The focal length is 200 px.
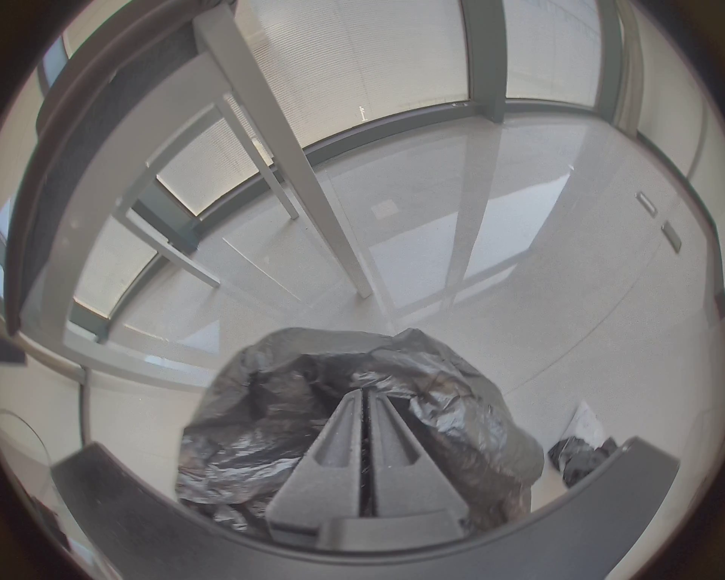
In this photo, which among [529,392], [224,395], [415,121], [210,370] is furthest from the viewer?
[415,121]

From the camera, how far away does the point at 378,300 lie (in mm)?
371

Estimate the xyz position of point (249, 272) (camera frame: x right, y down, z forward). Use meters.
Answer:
(-0.323, -0.051, 0.515)

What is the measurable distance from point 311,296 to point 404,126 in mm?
766

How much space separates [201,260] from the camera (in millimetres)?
647

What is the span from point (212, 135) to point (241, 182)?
233 millimetres

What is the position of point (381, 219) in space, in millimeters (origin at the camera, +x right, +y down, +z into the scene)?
(47, -173, 465)

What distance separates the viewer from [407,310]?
0.346m

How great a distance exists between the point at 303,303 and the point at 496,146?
2.655 feet

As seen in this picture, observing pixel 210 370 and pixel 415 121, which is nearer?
pixel 210 370

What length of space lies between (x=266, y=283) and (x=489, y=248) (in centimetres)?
52.6

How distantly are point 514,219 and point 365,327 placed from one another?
16.32 inches

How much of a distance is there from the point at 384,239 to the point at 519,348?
342 millimetres

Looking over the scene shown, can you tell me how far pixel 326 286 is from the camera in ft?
1.370

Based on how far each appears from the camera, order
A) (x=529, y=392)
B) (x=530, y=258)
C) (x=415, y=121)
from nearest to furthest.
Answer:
(x=529, y=392), (x=530, y=258), (x=415, y=121)

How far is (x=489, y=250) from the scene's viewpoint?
351 mm

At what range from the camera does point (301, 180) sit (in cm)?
16.4

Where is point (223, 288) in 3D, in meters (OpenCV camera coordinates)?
(-0.424, -0.005, 0.522)

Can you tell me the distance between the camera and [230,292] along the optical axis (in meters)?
0.503

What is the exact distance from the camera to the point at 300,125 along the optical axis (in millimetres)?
613

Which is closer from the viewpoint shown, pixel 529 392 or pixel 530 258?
pixel 529 392

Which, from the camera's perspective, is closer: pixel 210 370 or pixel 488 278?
pixel 488 278

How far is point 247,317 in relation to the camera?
0.444 meters
